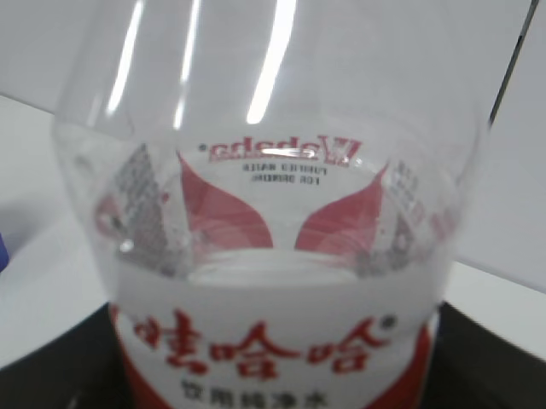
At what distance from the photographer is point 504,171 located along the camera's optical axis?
337 millimetres

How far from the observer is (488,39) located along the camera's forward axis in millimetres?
295

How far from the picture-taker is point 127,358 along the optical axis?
7.3 centimetres

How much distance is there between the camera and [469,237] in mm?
384

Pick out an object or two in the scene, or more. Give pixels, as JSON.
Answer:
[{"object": "bottle", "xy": [273, 256]}]

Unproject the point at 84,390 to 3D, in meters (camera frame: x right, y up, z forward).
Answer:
(-0.027, -0.029, 0.060)

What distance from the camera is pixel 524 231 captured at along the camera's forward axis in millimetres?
355

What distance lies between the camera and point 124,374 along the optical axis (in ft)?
0.244

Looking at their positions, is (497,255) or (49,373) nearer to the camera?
(49,373)

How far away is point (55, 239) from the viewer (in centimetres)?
42.0

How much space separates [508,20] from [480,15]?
0.018 metres

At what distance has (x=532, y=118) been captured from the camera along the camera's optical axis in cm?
30.7

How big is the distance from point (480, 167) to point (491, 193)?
0.085 feet

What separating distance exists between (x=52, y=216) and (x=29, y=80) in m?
0.274

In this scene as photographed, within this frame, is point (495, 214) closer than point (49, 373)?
No

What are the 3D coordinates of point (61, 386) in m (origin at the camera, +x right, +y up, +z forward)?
(-0.031, -0.029, 0.061)

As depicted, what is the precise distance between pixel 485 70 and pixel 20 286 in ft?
1.371

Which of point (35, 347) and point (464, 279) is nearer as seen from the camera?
point (35, 347)
